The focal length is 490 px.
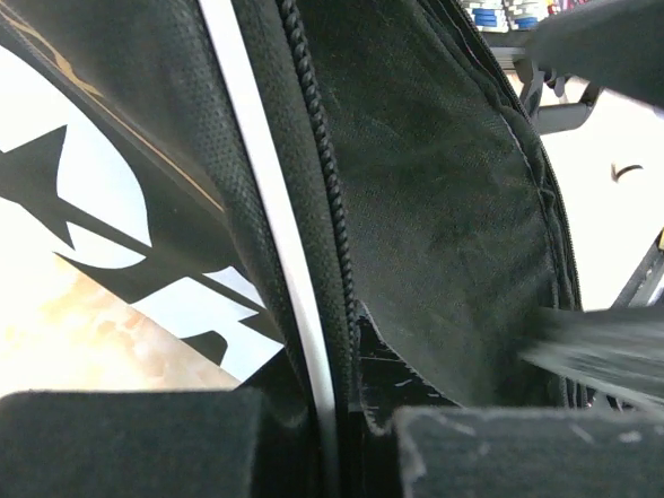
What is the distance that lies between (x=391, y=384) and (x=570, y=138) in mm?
478

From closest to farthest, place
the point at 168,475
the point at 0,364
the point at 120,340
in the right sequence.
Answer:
the point at 168,475
the point at 0,364
the point at 120,340

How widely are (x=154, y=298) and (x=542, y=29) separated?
19.8cm

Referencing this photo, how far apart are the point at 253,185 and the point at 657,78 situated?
0.132m

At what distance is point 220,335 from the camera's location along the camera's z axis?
0.251 m

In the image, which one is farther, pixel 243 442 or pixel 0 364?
pixel 0 364

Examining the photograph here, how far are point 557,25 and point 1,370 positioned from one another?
240 millimetres

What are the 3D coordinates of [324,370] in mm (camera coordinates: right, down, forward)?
(-1, 21, 86)

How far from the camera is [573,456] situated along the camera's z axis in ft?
0.113

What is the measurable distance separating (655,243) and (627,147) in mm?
130

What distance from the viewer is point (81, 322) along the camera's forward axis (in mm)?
222

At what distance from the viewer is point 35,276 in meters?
0.214

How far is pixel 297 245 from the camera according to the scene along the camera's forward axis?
3.28 inches

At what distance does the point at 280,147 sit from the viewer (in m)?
0.080

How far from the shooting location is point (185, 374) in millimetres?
245

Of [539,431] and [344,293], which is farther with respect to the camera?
[344,293]

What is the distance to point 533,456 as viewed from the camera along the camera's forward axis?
35 millimetres

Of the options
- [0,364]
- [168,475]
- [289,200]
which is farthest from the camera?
[0,364]

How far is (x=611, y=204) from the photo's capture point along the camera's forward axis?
51.6 cm

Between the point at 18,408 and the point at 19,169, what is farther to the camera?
the point at 19,169

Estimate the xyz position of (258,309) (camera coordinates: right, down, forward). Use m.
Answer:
(-0.038, 0.031, 0.249)

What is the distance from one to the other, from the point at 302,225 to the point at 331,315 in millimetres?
17

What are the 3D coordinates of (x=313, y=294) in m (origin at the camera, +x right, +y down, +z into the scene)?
(-0.003, 0.008, 0.085)
